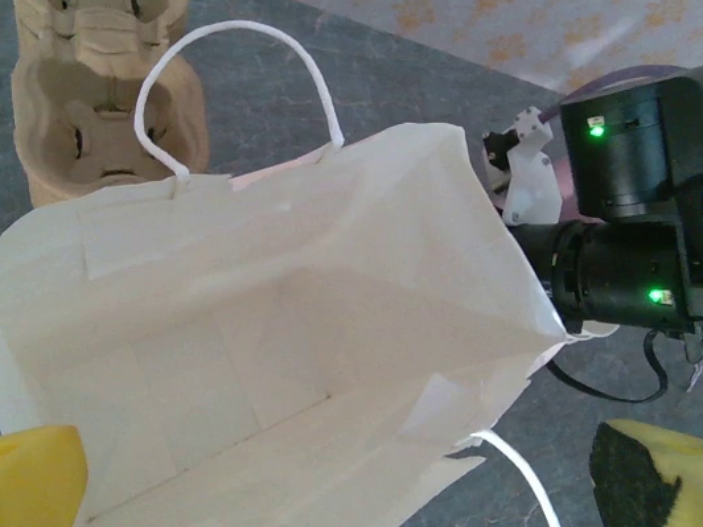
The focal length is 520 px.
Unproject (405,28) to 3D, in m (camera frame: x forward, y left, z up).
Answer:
(0.652, -0.067, 0.296)

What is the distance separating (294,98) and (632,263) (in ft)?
1.30

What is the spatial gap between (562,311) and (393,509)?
167 mm

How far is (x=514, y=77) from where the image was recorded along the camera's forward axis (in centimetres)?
74.2

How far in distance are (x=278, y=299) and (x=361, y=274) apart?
14.4cm

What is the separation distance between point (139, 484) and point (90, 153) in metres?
0.23

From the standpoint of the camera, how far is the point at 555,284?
0.959 feet

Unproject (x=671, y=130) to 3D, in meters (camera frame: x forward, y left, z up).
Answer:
(0.226, -0.137, 0.057)

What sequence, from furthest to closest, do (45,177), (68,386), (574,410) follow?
(574,410)
(68,386)
(45,177)

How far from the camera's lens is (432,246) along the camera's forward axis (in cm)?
27.0

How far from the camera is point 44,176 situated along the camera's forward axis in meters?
0.28

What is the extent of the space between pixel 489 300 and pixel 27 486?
210 millimetres

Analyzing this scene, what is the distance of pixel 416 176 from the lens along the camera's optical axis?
26.0 cm

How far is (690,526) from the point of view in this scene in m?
0.07

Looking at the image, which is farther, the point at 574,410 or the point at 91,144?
the point at 574,410

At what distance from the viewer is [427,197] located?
0.857 feet

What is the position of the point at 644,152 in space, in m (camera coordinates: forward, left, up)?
(0.233, -0.129, 0.049)

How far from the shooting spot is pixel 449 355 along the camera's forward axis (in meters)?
0.29

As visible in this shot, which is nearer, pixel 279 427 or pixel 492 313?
pixel 492 313

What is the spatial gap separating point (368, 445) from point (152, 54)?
0.887 ft

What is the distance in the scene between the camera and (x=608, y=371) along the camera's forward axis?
63.0 cm

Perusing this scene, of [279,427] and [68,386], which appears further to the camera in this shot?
[279,427]

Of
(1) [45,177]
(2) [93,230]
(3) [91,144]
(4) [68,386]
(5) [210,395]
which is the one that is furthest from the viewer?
(5) [210,395]
